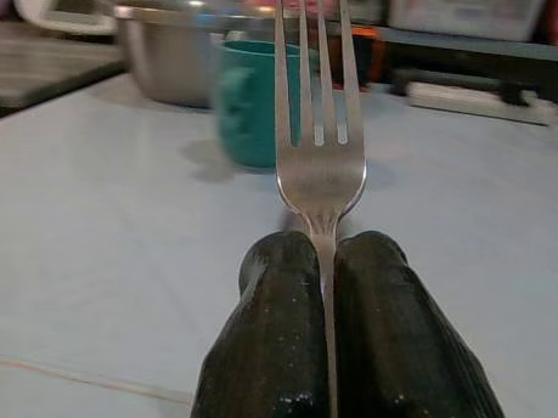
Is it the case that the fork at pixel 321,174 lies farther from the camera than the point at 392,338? Yes.
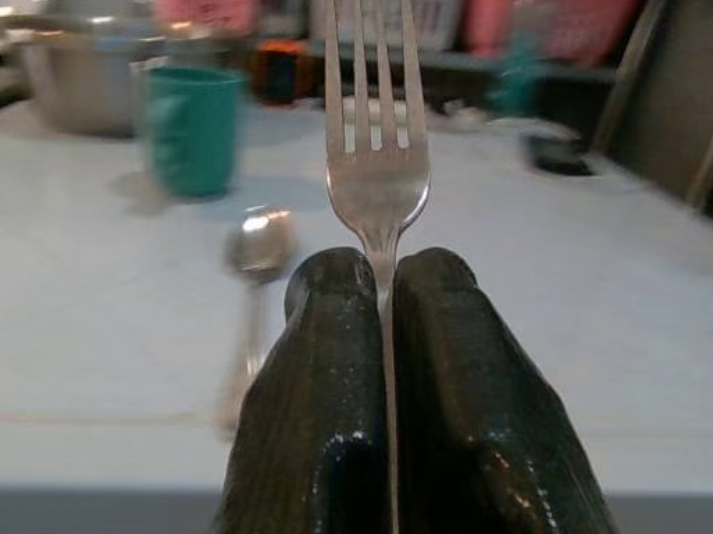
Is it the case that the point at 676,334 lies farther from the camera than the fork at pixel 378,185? Yes.
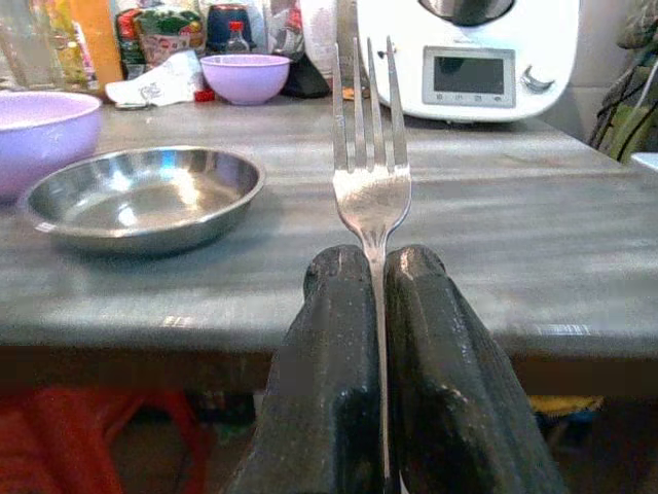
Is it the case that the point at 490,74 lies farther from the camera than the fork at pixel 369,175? Yes.
